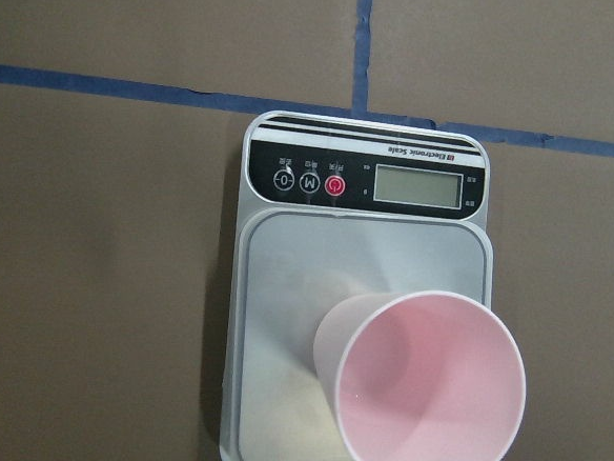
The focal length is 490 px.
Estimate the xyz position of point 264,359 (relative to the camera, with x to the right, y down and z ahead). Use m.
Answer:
(-0.022, 0.067, 0.255)

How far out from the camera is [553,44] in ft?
1.065

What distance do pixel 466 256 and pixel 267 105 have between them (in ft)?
0.475

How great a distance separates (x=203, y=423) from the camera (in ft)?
0.929

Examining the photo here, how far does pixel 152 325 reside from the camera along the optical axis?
27.9cm

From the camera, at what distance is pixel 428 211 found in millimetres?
288

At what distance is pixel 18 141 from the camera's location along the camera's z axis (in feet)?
0.877

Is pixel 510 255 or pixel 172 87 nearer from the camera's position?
pixel 172 87

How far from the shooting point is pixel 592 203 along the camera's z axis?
0.329 m

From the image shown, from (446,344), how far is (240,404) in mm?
109

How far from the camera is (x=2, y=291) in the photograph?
0.265 metres

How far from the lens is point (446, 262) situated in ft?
0.897

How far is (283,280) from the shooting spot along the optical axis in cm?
25.7

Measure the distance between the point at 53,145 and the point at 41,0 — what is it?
0.081 m

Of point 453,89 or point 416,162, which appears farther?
point 453,89

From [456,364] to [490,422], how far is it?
29 mm

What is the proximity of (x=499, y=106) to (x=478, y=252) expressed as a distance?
105mm

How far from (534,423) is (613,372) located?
0.067 m

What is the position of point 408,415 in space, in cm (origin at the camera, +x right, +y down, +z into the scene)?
(4.9, 8.8, 23.5)

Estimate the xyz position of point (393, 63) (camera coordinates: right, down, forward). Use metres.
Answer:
(0.054, -0.104, 0.305)

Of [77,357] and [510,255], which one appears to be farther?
[510,255]
